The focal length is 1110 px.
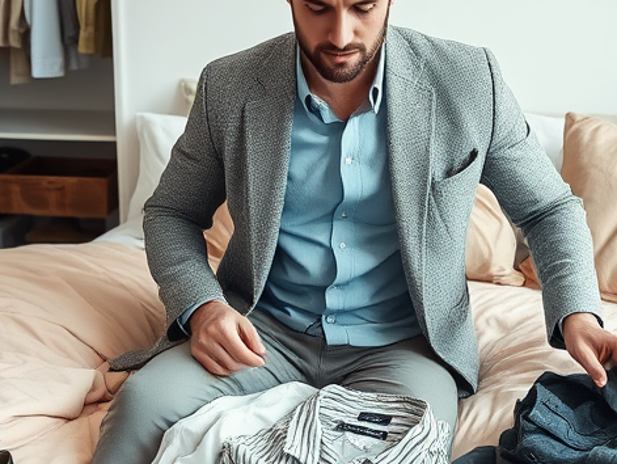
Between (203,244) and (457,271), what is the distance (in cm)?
45

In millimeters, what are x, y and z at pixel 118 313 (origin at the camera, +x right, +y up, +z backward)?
(-377, -163, -2221)

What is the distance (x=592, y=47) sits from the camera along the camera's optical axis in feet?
9.79

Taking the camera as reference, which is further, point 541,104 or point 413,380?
point 541,104

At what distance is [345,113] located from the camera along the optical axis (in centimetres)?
188

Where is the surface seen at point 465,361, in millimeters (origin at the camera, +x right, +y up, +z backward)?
(267, -219, -1888)

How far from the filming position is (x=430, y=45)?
6.25ft

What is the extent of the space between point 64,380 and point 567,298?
2.72 ft

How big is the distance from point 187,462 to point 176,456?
0.11 feet

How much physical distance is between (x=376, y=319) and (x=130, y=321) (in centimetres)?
56

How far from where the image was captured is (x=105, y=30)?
140 inches

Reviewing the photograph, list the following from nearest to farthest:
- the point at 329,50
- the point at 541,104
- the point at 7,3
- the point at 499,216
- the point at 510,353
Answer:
the point at 329,50 < the point at 510,353 < the point at 499,216 < the point at 541,104 < the point at 7,3

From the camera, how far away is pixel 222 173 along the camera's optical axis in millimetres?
1989

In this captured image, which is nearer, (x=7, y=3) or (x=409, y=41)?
(x=409, y=41)

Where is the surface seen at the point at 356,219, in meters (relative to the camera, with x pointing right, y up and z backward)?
(0.08, 0.02, -1.90)

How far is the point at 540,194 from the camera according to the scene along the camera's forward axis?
1.90m

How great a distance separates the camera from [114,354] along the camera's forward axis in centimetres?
212

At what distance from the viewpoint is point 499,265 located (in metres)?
2.53

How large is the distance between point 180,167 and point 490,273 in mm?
860

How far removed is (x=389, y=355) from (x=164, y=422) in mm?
412

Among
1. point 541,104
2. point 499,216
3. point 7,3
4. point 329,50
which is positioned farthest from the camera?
point 7,3

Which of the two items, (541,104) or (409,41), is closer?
(409,41)

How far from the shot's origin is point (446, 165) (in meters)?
1.85
